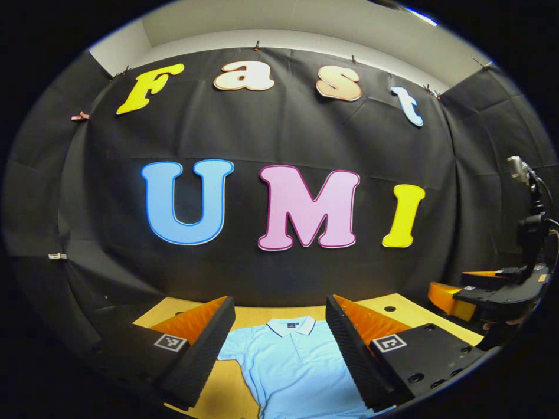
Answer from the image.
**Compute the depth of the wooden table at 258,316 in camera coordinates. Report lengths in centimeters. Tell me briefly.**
60.7 centimetres.

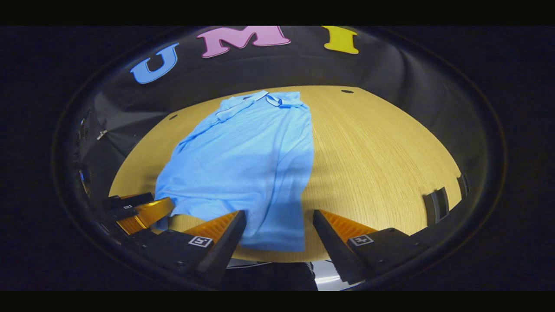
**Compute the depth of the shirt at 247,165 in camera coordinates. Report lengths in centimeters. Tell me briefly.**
22.0 centimetres.

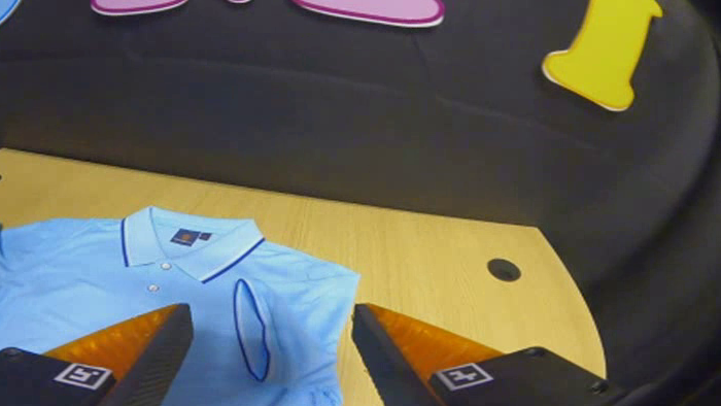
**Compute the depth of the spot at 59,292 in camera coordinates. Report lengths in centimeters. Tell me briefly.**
18.8 centimetres.

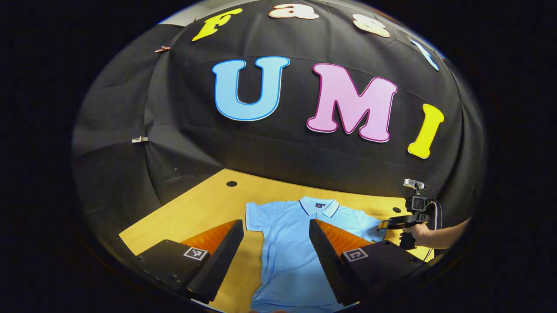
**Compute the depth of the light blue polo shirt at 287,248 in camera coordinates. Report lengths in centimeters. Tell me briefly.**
30.9 centimetres.

